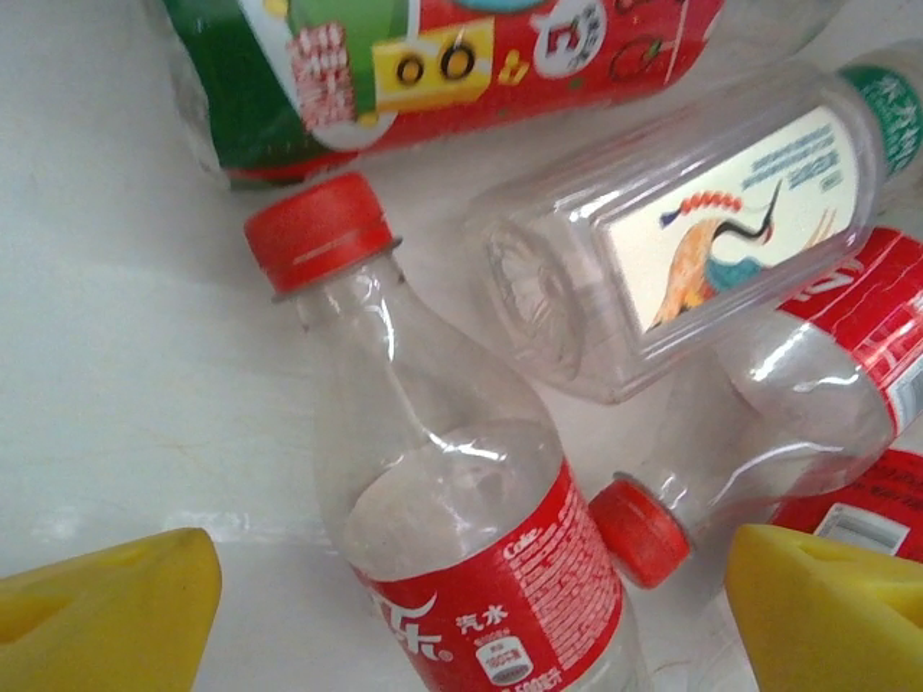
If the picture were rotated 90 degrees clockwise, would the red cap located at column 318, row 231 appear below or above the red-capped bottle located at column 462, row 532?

above

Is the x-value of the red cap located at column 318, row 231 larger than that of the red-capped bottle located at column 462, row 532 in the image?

no

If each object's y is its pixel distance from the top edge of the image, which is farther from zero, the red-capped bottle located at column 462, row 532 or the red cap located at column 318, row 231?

the red-capped bottle

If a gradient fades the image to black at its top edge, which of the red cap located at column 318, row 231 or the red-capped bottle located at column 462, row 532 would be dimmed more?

the red cap

